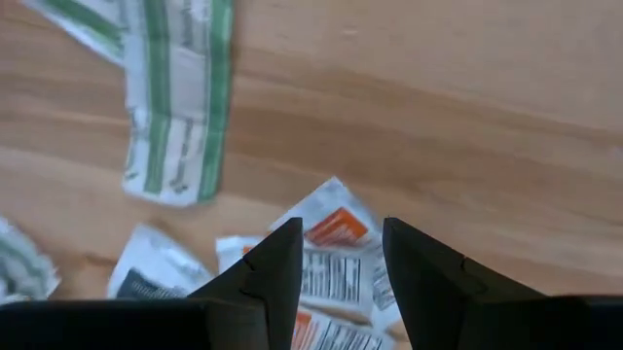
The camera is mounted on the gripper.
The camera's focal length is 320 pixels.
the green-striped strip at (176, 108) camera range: 10.8 centimetres
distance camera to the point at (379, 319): 13.2 centimetres
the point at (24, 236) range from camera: 13.8 centimetres
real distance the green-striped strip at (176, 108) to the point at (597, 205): 14.6 centimetres
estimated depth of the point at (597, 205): 10.4 centimetres
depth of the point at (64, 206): 12.9 centimetres
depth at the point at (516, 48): 9.0 centimetres
